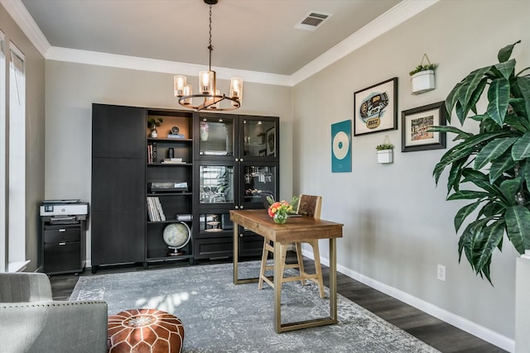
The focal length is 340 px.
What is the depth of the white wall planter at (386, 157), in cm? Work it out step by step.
Opposite edges: (376, 156), (393, 156)
Actual size ~ 15.9 cm
Size in pixels = 393 - 376 = 17 px
Depth = focal length * actual size / size in pixels = 340 * 15.9 / 17 = 318.0 cm
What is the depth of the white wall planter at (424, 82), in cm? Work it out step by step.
Opposite edges: (410, 82), (435, 82)
Actual size ~ 20.9 cm
Size in pixels = 435 - 410 = 25 px
Depth = focal length * actual size / size in pixels = 340 * 20.9 / 25 = 284.2 cm
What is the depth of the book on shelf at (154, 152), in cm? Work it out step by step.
Opposite edges: (153, 143), (154, 163)
Actual size ~ 26.8 cm
Size in pixels = sqrt((154 - 153)**2 + (163 - 143)**2) = 20 px
Depth = focal length * actual size / size in pixels = 340 * 26.8 / 20 = 455.6 cm
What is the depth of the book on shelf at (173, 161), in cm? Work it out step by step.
Opposite edges: (161, 161), (186, 162)
Actual size ~ 33.4 cm
Size in pixels = sqrt((186 - 161)**2 + (162 - 161)**2) = 25 px
Depth = focal length * actual size / size in pixels = 340 * 33.4 / 25 = 454.2 cm
